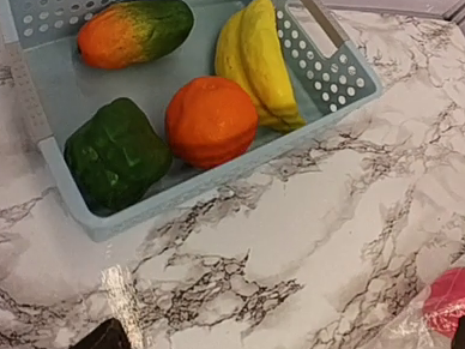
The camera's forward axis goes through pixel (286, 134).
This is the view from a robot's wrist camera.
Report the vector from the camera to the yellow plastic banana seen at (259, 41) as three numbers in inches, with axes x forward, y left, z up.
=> 13.9, 1.0, 3.2
